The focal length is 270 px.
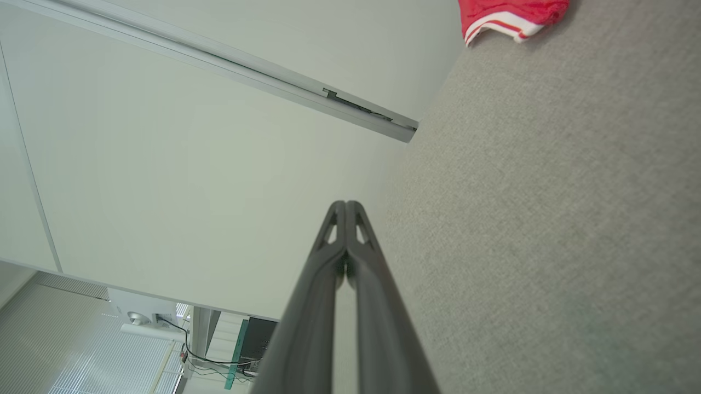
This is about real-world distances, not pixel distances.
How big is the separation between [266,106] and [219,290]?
2.733ft

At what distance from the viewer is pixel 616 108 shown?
142 millimetres

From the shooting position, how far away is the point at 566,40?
18.5 cm

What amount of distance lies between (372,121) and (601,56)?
563mm

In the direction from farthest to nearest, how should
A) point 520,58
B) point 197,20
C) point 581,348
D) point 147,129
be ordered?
point 147,129 → point 197,20 → point 520,58 → point 581,348

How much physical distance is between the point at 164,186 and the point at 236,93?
1.312 ft

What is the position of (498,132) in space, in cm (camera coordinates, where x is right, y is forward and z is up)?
(12.6, 22.3, 4.9)

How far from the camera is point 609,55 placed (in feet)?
0.501

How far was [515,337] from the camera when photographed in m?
0.160

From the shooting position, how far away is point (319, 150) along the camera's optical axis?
2.436 feet

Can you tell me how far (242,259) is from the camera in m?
1.002

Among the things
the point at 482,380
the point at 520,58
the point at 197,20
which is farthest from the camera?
the point at 197,20

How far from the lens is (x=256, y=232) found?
0.921 meters

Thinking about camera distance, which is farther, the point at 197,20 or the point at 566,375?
the point at 197,20

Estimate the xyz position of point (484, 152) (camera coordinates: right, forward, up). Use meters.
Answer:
(0.118, 0.230, 0.034)

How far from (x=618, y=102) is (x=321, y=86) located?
587mm

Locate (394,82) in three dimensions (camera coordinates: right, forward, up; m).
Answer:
(0.110, 0.646, 0.262)

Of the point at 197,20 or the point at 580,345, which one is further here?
the point at 197,20

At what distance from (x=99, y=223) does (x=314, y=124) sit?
2.739ft

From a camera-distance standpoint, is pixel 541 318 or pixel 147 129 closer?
pixel 541 318

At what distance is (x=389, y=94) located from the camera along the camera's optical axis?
0.663 metres

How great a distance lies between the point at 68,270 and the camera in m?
1.018

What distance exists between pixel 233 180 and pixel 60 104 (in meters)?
0.470
